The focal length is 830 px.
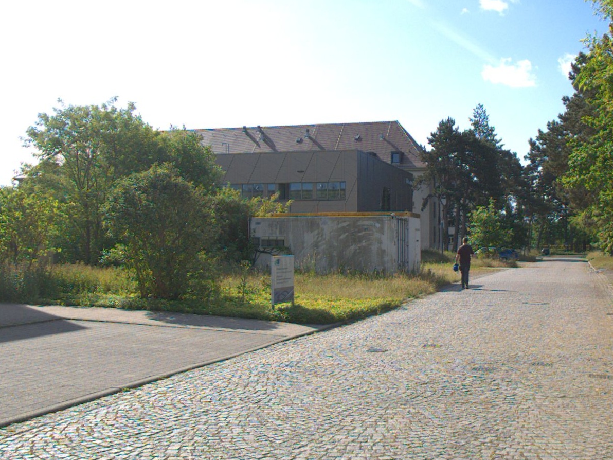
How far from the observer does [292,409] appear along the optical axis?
7.90 metres

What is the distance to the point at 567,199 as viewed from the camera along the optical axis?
169 feet

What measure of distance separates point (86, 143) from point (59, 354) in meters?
23.6

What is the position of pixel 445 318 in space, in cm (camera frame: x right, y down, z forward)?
(301, 182, 1789)

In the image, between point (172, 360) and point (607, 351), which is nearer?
point (172, 360)

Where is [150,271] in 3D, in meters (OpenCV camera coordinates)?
(-3.64, 0.93, 19.56)

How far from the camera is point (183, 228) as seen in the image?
19.5 metres

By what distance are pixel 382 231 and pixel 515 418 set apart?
957 inches

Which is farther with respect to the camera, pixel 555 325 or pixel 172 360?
pixel 555 325

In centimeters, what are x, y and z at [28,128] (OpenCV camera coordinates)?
(-1172, -407, 3554)

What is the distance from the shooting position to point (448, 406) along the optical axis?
7832 millimetres

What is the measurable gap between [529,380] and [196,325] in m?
7.38

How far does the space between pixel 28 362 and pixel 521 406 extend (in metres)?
6.00

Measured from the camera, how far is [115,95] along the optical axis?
1392 inches

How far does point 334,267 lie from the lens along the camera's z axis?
32241 mm

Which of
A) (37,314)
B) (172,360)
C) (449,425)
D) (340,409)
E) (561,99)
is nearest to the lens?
(449,425)

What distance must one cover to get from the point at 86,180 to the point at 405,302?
18.9m

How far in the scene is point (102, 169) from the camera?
1293 inches

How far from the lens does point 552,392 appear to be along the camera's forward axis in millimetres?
8601

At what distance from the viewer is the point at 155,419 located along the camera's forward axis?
7.23 m

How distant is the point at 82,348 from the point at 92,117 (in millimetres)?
25037

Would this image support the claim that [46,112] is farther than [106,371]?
Yes

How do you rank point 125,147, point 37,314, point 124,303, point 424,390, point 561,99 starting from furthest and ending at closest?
point 561,99 > point 125,147 > point 124,303 > point 37,314 > point 424,390
